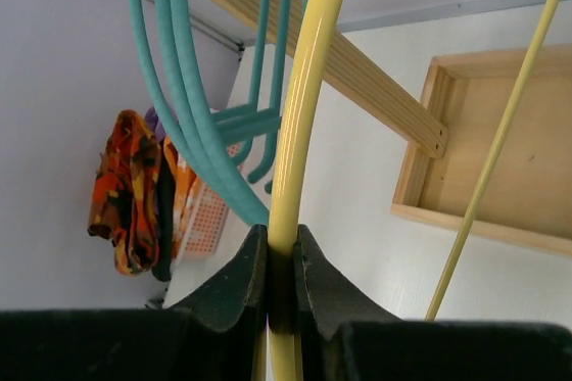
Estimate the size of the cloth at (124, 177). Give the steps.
Actual size: about 32.1 cm
Opposite edges: (122, 273), (126, 110)
Size in pixels = sqrt((126 - 122)^2 + (273 - 110)^2) = 163 px
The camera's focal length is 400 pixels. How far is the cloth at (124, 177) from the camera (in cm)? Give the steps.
Depth = focal length * actual size / size in pixels = 400 * 32.1 / 163 = 78.8 cm
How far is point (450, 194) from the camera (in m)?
0.550
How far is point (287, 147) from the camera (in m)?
0.113
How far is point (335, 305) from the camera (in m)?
0.078
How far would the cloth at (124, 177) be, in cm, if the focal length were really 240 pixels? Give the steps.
Depth = focal length * actual size / size in pixels = 240 * 32.1 / 163 = 47.3 cm
